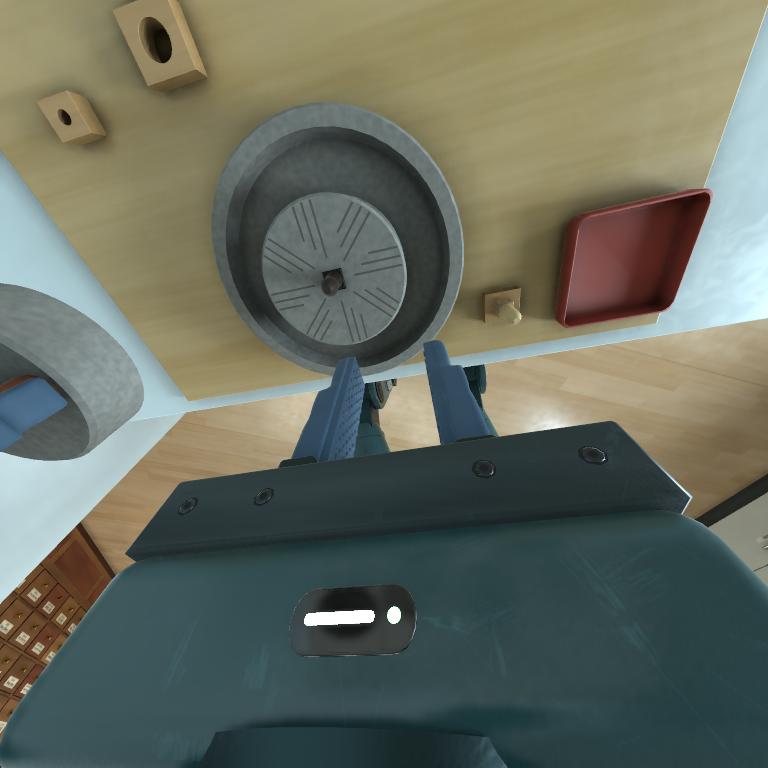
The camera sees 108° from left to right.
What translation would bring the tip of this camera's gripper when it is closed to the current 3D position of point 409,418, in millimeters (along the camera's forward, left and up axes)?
(1264, -127, -188)

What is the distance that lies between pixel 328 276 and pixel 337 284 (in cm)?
1.4

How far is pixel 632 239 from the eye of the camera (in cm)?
27.2

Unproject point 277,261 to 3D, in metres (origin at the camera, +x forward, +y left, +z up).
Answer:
(0.229, 0.088, 0.102)

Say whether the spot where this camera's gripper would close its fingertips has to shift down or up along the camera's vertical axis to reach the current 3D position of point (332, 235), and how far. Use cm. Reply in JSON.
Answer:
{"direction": "up", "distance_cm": 10.7}

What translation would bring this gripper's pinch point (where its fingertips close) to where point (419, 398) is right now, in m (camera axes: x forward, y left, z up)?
(1.192, -0.169, -0.081)

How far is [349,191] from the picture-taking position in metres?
0.235

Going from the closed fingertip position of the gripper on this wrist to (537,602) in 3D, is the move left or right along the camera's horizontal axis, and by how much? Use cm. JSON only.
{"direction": "right", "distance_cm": 1.6}

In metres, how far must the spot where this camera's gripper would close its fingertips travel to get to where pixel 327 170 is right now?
0.190

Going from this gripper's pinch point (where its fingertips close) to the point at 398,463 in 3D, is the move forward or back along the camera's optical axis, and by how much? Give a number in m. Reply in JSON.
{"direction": "back", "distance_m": 0.089}

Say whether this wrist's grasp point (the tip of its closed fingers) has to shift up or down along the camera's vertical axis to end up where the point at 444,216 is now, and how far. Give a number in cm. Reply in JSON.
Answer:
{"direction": "up", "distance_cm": 12.9}

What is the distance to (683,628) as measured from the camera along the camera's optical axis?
32 millimetres

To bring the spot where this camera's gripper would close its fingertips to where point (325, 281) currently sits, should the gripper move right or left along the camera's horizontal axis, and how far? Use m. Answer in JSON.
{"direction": "left", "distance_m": 0.049}

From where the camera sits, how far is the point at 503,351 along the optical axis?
359mm

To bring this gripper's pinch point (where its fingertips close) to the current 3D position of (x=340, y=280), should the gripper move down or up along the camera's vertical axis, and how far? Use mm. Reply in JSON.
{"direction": "up", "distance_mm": 76}

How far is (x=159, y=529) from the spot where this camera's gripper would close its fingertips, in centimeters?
11.4

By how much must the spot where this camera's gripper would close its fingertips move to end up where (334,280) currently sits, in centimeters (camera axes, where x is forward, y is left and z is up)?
(6.2, 4.3, 7.0)

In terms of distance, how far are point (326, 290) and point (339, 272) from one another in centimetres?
3.3

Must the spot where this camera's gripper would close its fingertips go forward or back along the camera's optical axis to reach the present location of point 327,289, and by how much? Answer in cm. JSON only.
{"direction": "forward", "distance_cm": 5.7}
